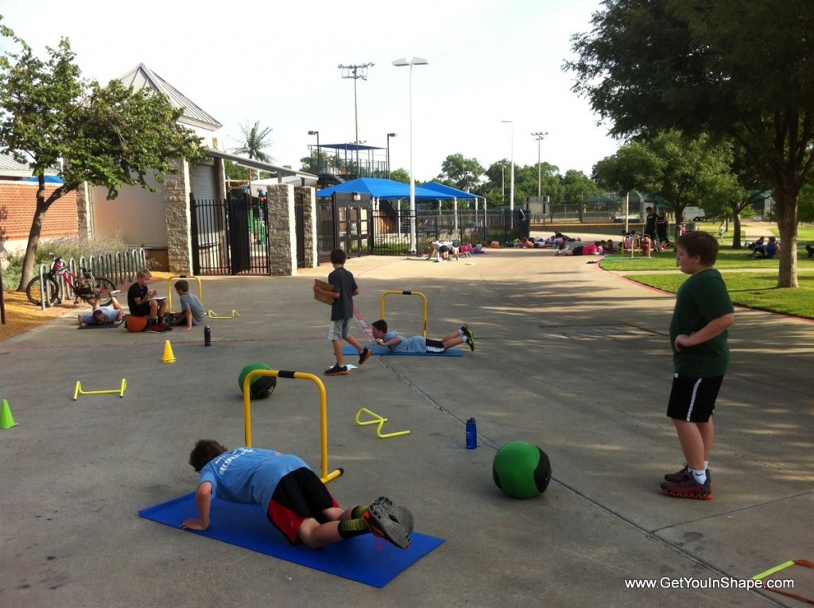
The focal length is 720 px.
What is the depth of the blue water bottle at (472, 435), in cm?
637.9
